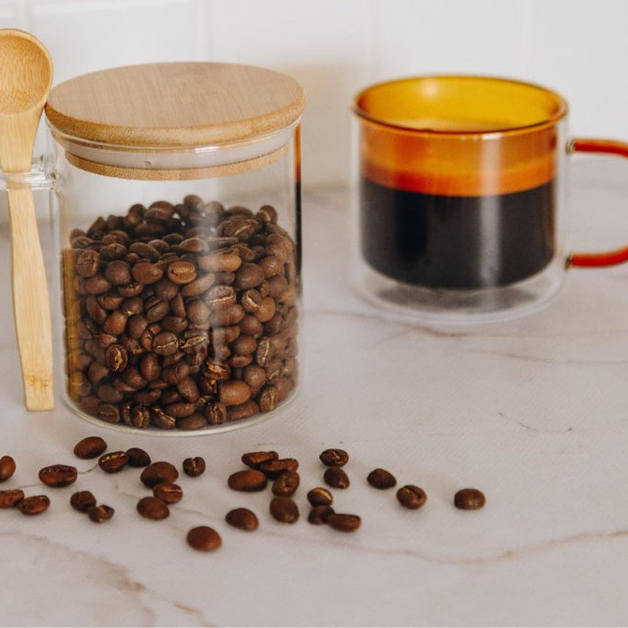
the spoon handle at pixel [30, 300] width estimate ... 1.3 cm
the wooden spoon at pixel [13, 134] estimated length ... 13.9 cm
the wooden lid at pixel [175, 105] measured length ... 9.4 cm
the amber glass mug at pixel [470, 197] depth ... 73.7 cm
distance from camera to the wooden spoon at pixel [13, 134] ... 65.0 cm
